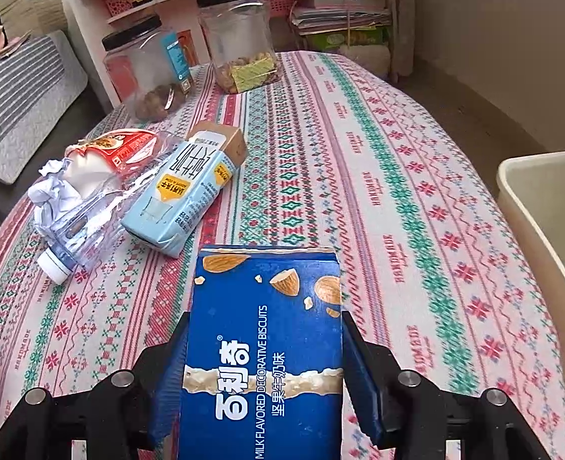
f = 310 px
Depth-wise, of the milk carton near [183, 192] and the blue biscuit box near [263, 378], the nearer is the blue biscuit box.
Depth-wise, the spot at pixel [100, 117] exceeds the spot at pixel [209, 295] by 102.5 centimeters.
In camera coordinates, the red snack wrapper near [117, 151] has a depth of 29.3 centimeters.
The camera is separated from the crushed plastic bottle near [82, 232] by 23.2 centimeters.
